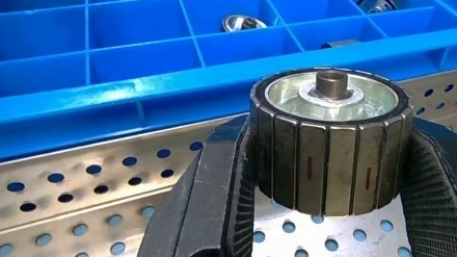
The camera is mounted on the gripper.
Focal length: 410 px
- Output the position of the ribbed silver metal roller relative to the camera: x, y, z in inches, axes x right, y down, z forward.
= (0.4, 0.3, 3.0)
